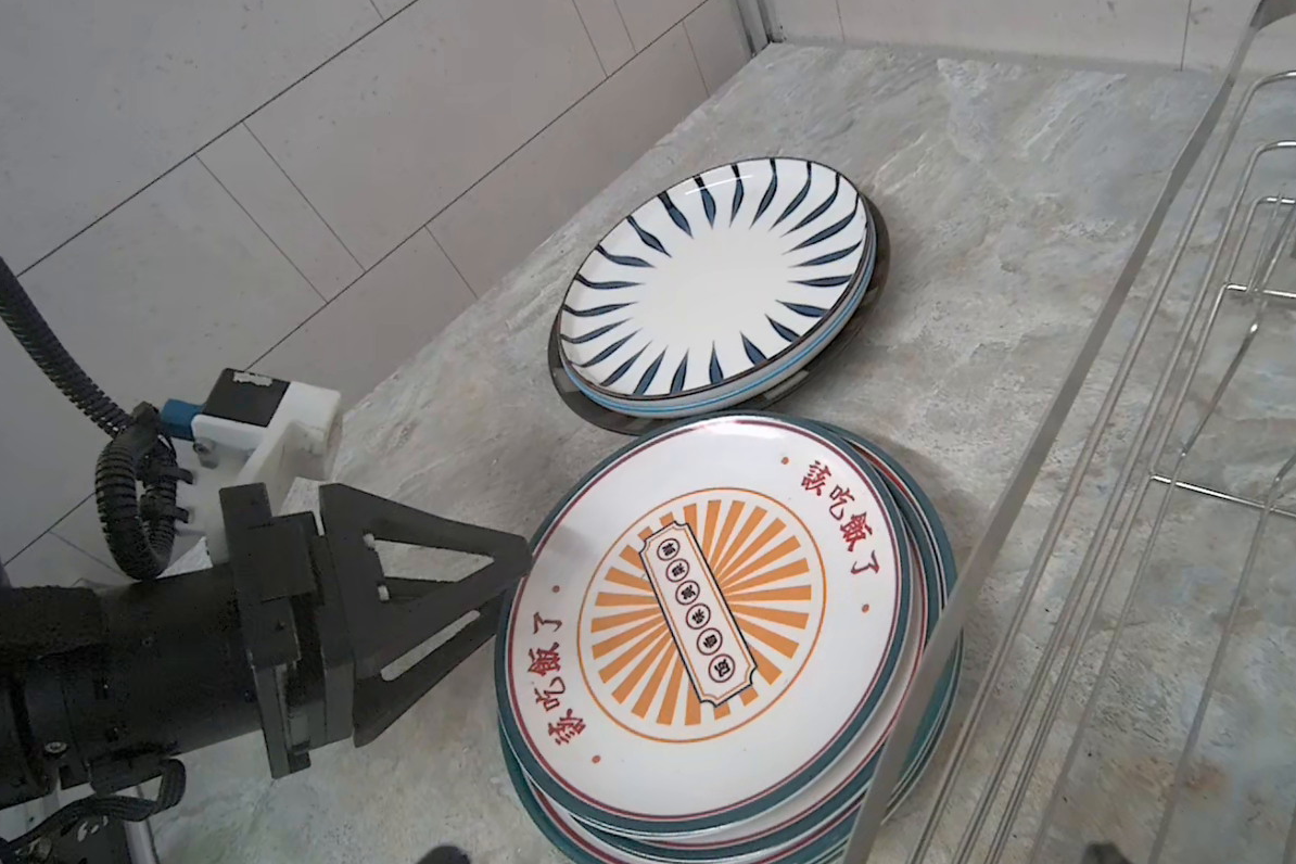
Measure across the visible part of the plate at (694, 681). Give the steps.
True size: about 18.1 cm
Opposite edges: (620, 832), (793, 424)
Size in pixels = sqrt((793 - 620)^2 + (832 - 424)^2) = 443 px
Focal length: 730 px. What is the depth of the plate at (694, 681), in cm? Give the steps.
Distance = focal length * true size / size in pixels = 730 * 18.1 / 443 = 29.8 cm
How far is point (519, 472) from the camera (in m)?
0.451
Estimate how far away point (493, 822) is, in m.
0.321
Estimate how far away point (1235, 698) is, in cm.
25.8
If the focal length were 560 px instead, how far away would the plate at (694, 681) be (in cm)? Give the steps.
Distance = focal length * true size / size in pixels = 560 * 18.1 / 443 = 22.9 cm
